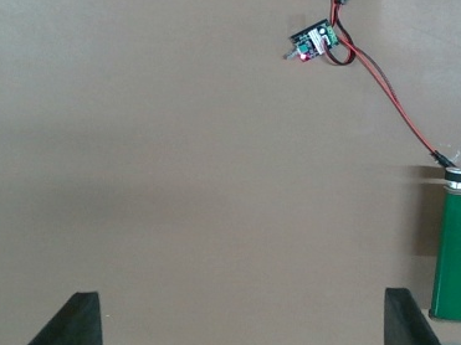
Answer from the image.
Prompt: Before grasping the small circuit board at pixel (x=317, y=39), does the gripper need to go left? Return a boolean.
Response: false

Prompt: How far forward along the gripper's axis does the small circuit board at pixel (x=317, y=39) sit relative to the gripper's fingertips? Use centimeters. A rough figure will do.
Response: 43 cm

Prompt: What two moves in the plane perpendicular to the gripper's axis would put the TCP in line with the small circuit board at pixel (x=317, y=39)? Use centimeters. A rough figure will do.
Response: right 6 cm, up 12 cm

